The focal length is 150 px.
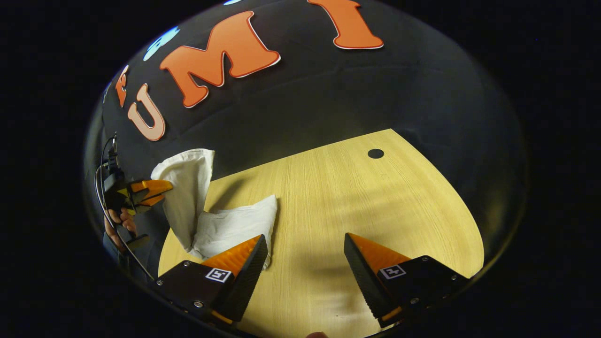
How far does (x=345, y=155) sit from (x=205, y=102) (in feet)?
1.676

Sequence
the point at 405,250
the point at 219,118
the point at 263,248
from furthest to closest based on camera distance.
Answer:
the point at 219,118, the point at 405,250, the point at 263,248

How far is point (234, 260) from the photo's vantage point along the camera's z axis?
91mm

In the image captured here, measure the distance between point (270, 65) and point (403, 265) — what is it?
1.599 ft

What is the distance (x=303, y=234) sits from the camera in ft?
1.057

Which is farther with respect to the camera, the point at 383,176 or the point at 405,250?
the point at 383,176

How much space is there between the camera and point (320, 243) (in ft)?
0.949

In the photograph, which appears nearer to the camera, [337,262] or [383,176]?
[337,262]

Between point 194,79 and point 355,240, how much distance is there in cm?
57.3

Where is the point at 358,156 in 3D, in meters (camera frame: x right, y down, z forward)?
(0.185, -0.061, 0.457)

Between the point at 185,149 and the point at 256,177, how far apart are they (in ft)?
1.191

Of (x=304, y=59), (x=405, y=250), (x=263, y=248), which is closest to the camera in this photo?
(x=263, y=248)

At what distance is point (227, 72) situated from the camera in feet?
0.969

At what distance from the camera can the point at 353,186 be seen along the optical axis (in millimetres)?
379

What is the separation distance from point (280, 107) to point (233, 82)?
6.97 inches

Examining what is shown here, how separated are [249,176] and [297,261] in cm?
44.5

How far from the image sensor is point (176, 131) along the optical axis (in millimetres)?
427

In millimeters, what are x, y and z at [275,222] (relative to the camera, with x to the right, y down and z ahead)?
(-69, 151, 380)

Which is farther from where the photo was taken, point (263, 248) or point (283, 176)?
point (283, 176)

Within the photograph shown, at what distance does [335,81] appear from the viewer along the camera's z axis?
1.158 ft

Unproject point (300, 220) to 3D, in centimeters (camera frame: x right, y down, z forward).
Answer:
(-0.3, 13.5, 35.8)

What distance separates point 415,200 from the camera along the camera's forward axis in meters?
0.271

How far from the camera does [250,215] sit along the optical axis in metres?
0.370
